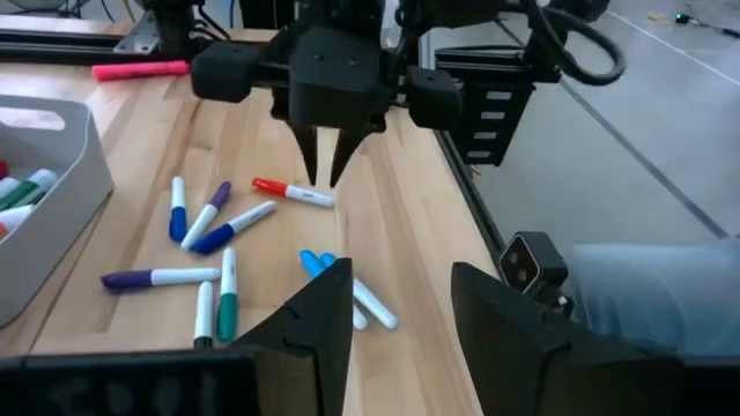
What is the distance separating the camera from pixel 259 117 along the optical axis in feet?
1.614

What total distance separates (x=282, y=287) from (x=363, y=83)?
7.15 inches

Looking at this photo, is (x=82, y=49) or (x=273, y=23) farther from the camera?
(x=273, y=23)

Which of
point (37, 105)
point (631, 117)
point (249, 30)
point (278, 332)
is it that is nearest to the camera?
point (278, 332)

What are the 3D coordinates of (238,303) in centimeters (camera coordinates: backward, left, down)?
(-29.5, 10.6, 7.2)

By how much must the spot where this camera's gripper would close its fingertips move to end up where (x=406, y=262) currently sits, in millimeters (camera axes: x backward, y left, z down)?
(-232, -20, 28)

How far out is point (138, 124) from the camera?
454 millimetres

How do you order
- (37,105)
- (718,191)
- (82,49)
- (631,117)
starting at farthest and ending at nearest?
1. (631,117)
2. (718,191)
3. (82,49)
4. (37,105)

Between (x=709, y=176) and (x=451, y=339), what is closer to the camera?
(x=451, y=339)

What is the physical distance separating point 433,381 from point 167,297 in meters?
0.213

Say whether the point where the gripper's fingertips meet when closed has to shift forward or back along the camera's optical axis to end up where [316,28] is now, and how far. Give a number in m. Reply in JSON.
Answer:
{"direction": "forward", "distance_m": 0.123}

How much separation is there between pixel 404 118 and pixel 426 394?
0.373 m

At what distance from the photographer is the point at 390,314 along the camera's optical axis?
0.962 ft

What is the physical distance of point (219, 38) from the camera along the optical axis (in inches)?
23.49

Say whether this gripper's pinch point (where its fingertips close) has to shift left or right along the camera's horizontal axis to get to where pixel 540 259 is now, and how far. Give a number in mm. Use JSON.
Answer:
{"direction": "right", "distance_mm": 118}

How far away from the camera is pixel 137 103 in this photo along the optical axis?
48.7cm

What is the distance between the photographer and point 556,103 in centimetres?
237.4

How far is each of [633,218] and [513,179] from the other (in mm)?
533

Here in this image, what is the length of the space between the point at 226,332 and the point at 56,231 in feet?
0.534

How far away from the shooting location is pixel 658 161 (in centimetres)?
199.9

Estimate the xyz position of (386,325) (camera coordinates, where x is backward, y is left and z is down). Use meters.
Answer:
(-0.290, -0.011, 0.088)

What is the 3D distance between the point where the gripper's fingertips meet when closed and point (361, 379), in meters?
0.184

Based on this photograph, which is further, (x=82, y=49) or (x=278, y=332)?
(x=82, y=49)

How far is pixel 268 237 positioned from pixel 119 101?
1.059ft

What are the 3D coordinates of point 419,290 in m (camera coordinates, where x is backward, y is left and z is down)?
(-0.322, -0.040, 0.068)

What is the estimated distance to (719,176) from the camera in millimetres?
1963

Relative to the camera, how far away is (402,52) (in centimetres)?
23.4
